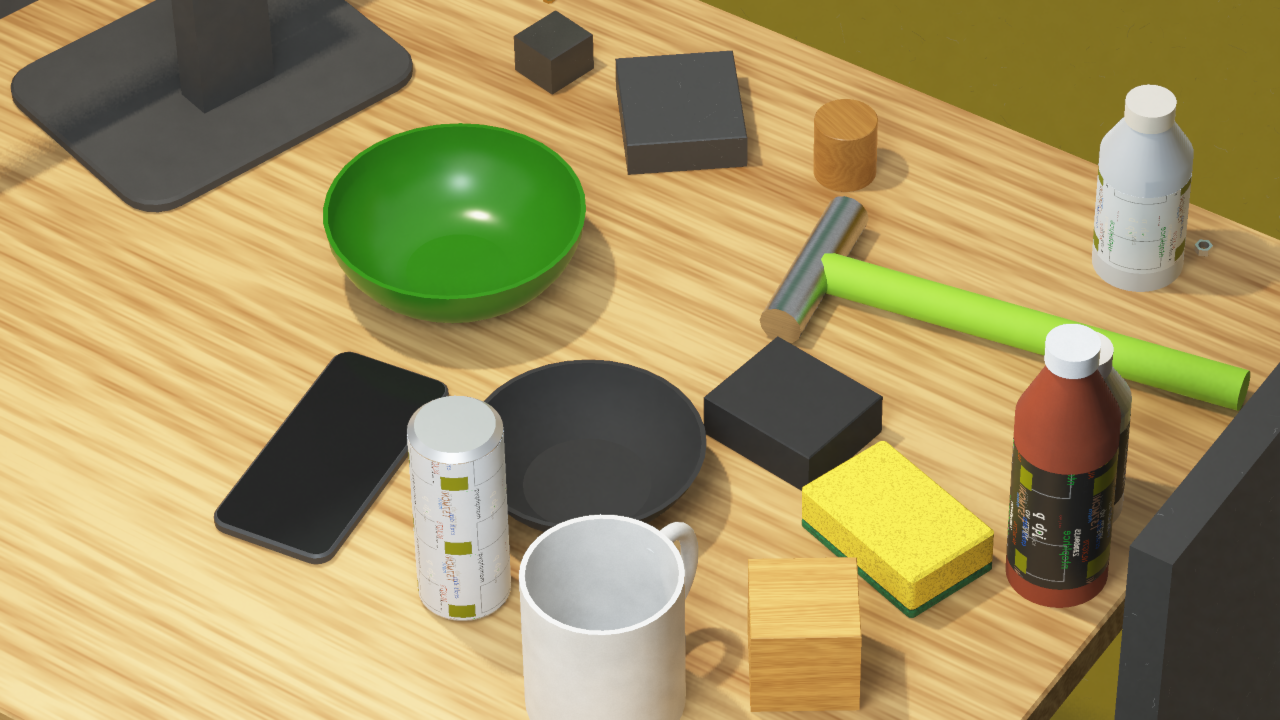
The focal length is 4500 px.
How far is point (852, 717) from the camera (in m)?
2.491
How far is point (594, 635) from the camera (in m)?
2.404
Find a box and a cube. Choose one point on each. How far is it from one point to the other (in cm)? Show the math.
Box: at (792, 414), depth ~ 262.0 cm
Cube: at (804, 634), depth ~ 245.4 cm
Difference across the image ~ 11.8 cm
Depth difference = 262.0 - 245.4 = 16.6 cm
Total distance = sqrt(difference across the image**2 + depth difference**2) = sqrt(11.8**2 + 16.6**2) = 20.4 cm
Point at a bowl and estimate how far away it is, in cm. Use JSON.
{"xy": [596, 442], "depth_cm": 264.4}
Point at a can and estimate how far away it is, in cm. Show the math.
Pixel: (459, 507)
Edges: (412, 510), (506, 505)
Apparent size = sqrt((506 - 412)**2 + (510 - 505)**2) = 94 px
Real size ~ 5.2 cm
Distance from the camera = focal length * real size / apparent size = 4500 * 5.2 / 94 = 248.9 cm
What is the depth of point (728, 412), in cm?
262.4
